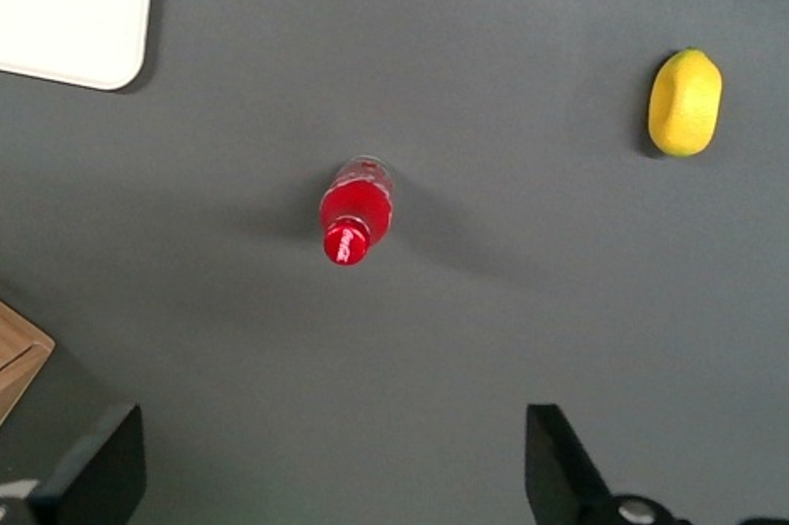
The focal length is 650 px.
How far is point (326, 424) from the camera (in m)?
0.636
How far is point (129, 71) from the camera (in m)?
0.572
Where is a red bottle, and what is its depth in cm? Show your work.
Pixel: (357, 206)
Edges: (321, 208), (391, 212)
Size in pixels = sqrt((391 - 321)^2 + (212 - 208)^2) = 70 px
Real size: about 5.2 cm
Depth = focal length * real size / size in pixels = 650 * 5.2 / 70 = 48.3 cm
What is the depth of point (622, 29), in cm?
54.2
